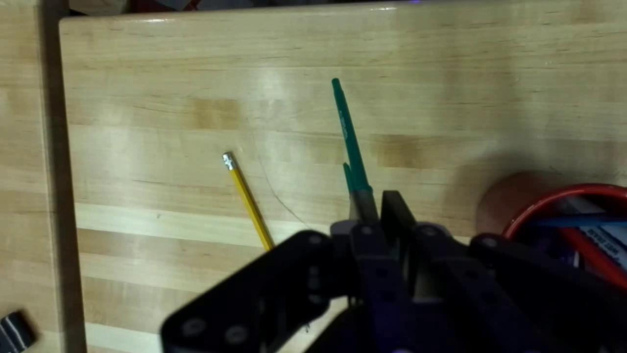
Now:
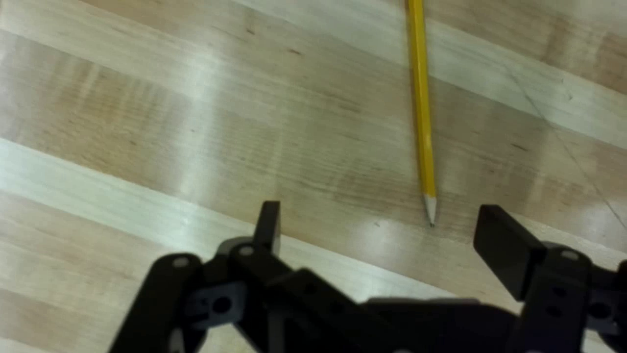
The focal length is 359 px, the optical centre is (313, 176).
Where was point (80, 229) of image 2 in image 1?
out of view
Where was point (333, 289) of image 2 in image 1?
on the gripper
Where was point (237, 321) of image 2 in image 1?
on the gripper
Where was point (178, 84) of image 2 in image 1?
[164, 283]
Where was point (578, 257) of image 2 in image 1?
on the gripper
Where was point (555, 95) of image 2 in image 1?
hidden
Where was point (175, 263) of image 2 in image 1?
on the gripper
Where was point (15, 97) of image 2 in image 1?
[101, 306]
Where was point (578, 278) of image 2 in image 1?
on the gripper
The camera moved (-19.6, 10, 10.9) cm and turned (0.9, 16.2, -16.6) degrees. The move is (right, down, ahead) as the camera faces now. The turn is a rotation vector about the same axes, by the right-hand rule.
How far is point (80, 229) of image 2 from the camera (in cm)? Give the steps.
In image 1: out of view, so can't triangulate
Depth by eye ~ 19.8 cm
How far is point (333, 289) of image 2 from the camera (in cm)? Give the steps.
In image 1: it moves with the camera, so can't triangulate
Depth by eye ~ 9.0 cm
